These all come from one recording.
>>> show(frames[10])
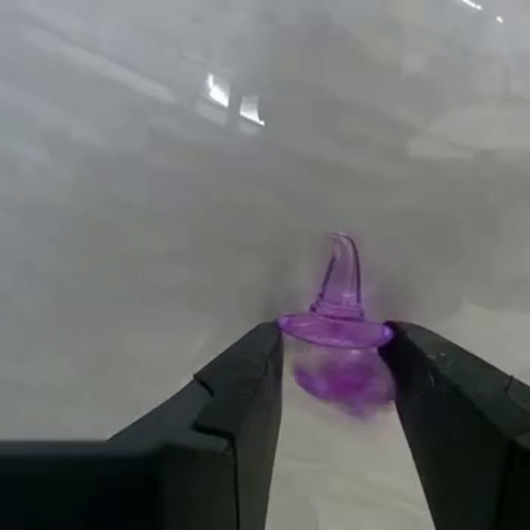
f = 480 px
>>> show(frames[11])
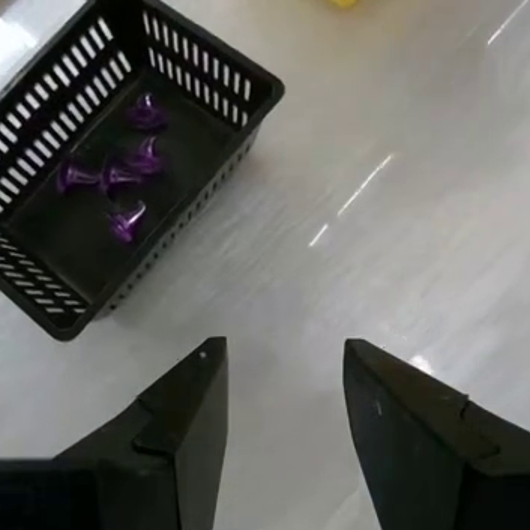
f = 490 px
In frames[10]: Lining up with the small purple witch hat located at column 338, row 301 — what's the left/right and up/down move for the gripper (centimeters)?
0.3 centimetres left, 1.4 centimetres up
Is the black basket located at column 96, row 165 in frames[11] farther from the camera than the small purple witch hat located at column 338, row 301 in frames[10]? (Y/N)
Y
